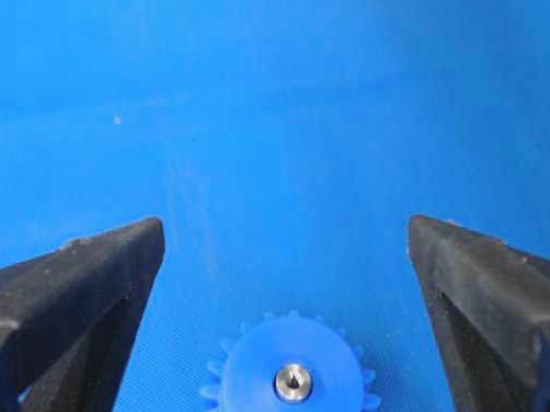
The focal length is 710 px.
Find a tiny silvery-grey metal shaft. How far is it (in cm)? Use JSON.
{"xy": [294, 380], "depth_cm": 23.8}
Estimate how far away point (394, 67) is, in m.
0.373
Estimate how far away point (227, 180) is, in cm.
33.0
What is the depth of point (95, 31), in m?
0.373
